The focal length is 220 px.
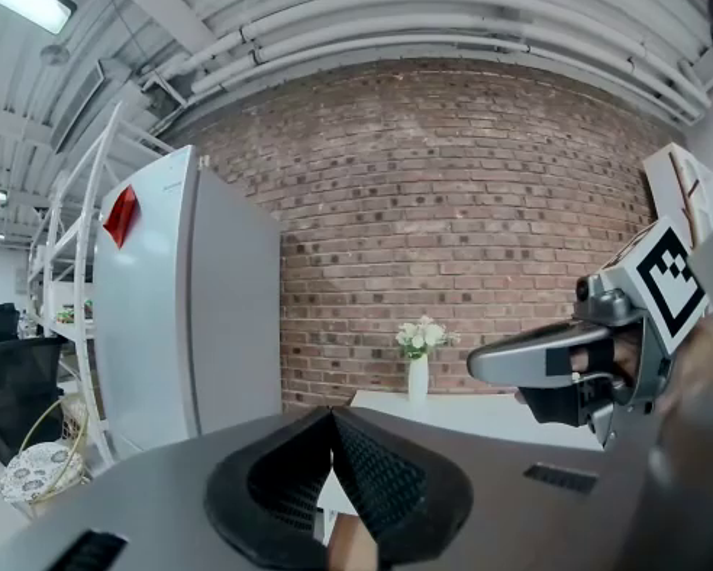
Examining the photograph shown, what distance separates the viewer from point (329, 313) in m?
0.968

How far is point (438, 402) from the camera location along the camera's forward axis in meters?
0.799

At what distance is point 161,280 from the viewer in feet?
1.304

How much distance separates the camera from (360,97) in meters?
1.037

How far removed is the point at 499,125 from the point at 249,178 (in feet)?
4.472

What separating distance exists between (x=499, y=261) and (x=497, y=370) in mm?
913

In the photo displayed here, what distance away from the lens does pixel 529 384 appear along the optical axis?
12.3cm

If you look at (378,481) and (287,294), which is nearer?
(378,481)

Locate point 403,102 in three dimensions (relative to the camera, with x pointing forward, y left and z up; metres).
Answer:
(0.996, -0.270, 0.978)

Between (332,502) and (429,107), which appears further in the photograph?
(429,107)

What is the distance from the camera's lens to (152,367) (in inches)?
15.42

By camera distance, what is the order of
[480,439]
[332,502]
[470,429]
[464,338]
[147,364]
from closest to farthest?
[480,439] < [332,502] < [147,364] < [470,429] < [464,338]

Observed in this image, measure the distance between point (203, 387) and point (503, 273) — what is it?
3.791ft

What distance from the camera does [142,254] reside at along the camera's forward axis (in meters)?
0.411

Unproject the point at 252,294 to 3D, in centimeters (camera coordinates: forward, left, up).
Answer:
(72.9, 36.8, -3.1)

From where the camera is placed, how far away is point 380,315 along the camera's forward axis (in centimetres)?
93.4

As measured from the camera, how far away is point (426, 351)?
75.2 centimetres

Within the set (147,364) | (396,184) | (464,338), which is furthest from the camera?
(396,184)

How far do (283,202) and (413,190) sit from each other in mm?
633

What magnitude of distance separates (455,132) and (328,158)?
64.7 centimetres

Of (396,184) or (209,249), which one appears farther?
(396,184)

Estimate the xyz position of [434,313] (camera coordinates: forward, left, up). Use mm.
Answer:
(901, -326, -116)

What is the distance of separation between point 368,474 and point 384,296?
87.3cm
